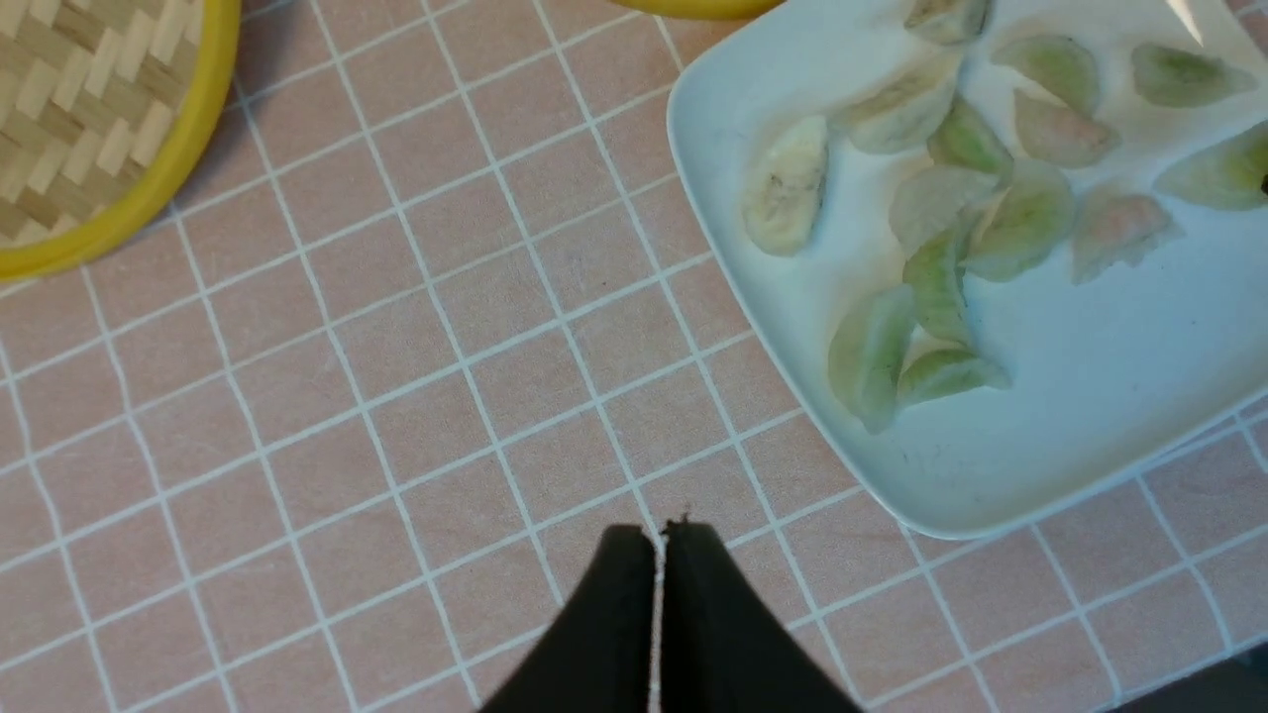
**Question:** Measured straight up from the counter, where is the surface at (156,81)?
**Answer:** Roughly 1.0 in.

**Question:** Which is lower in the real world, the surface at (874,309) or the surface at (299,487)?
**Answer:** The surface at (299,487).

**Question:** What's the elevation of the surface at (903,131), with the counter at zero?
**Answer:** Roughly 1.0 in.

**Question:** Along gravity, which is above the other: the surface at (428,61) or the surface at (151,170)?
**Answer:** The surface at (151,170).

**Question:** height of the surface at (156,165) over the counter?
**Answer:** Roughly 1.0 in.

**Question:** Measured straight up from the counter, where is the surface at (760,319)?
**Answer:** Roughly 0.7 in.

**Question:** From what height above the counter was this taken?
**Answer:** Roughly 15.0 in.

